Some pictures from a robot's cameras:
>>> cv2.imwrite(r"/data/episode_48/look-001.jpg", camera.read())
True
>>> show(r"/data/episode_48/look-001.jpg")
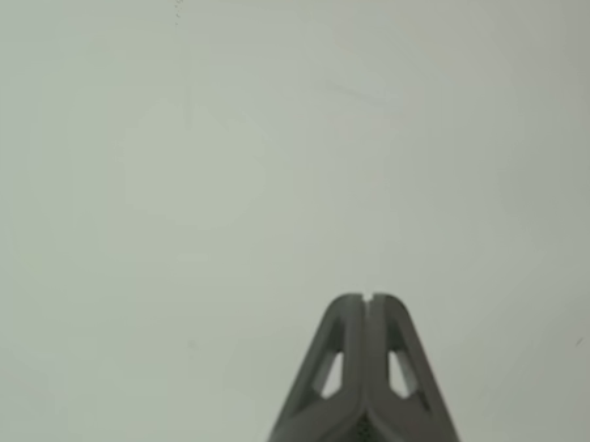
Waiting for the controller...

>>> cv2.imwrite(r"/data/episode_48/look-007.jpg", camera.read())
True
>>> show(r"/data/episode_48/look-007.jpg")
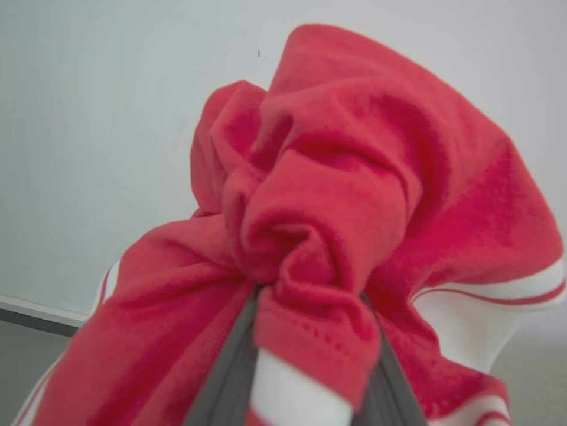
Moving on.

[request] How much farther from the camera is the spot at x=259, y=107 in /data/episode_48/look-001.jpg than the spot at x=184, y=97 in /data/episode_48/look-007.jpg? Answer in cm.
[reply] 17.5 centimeters
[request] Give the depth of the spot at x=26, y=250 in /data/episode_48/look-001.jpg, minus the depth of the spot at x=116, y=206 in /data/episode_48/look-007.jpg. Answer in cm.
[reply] 16.9 centimeters
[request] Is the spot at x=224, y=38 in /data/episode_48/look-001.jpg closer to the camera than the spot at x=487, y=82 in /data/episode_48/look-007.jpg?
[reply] no
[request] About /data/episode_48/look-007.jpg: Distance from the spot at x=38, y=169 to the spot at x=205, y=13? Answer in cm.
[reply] 33.5 centimeters
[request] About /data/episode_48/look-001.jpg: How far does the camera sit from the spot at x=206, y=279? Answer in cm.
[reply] 63.1 centimeters
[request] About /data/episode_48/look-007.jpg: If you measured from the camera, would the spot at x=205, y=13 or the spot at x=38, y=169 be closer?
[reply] the spot at x=205, y=13
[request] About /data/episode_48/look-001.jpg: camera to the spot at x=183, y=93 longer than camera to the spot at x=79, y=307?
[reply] no
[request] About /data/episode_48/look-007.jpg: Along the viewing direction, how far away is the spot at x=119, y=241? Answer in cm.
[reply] 48.2 centimeters
